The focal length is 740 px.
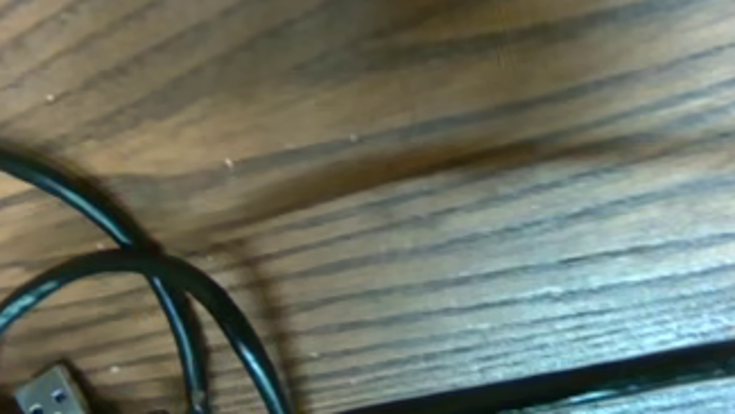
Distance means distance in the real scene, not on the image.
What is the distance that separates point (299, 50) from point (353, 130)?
1.7 centimetres

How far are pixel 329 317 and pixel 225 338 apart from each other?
0.02m

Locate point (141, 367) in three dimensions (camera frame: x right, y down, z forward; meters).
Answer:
(-0.048, 0.034, 0.156)

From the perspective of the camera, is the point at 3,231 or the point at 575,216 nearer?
the point at 575,216

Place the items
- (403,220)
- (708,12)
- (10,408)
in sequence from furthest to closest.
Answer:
(10,408) > (403,220) > (708,12)

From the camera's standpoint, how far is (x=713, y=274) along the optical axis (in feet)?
0.42

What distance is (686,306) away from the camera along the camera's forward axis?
13.0 centimetres

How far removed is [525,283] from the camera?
133 mm

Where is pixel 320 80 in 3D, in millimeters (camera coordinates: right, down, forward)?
(-8, -22, 126)

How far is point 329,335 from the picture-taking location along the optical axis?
145 millimetres

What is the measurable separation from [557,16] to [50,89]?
0.303 ft

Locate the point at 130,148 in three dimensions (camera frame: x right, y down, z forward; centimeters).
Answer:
(-4.5, -1.1, 13.8)

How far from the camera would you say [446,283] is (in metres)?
0.14

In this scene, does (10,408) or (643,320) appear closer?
(643,320)

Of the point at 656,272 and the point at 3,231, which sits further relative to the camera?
the point at 3,231

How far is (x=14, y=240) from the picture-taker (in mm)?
150

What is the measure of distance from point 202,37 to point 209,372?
0.07m

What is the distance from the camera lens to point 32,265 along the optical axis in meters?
0.15

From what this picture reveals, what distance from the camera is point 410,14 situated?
0.393ft

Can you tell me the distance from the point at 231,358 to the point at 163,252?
26 mm

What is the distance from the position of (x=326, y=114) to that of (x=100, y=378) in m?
0.08

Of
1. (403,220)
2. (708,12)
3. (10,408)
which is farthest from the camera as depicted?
(10,408)

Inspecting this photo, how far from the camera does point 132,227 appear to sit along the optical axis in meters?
0.14
